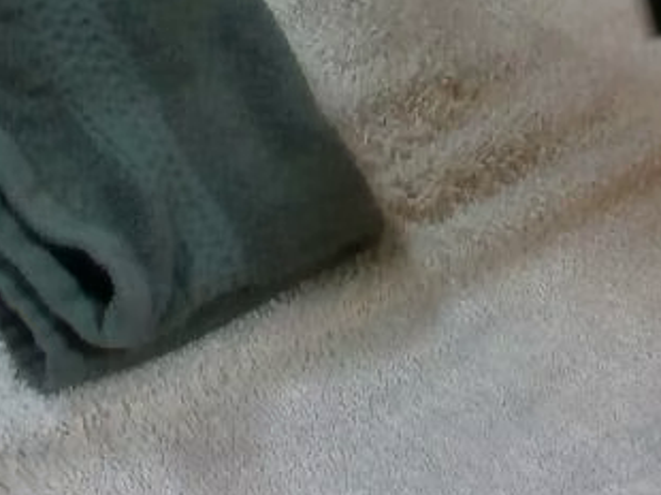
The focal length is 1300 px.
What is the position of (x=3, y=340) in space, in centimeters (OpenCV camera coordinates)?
(-9.9, 2.8, 39.4)

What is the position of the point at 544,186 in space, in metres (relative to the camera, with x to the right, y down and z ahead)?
(0.086, -0.024, 0.524)

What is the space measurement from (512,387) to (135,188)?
0.157 meters

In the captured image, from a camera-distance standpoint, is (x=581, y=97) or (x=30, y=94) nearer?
(x=30, y=94)

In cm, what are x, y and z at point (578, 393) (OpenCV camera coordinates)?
(9.4, 5.5, 49.2)

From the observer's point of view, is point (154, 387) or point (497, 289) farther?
point (497, 289)

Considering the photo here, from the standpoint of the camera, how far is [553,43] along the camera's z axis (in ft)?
1.835

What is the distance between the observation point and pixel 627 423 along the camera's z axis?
49.7cm

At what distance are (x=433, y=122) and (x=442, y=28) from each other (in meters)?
0.047

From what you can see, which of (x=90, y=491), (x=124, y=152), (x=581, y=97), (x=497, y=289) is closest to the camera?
(x=90, y=491)

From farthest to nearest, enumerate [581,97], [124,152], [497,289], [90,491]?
1. [581,97]
2. [497,289]
3. [124,152]
4. [90,491]

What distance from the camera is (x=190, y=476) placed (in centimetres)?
40.6

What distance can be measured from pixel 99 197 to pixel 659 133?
0.265 meters

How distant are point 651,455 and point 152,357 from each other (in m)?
0.202

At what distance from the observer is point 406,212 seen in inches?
19.13

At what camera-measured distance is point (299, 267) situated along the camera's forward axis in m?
0.448

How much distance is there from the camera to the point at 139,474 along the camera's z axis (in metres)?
0.398

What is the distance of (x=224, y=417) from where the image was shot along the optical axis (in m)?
0.419

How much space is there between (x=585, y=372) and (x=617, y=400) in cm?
1.7

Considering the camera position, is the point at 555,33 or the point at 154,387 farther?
the point at 555,33

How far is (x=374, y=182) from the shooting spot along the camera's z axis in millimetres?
485

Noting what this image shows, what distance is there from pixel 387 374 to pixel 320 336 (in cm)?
2.8

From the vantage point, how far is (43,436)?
389 millimetres
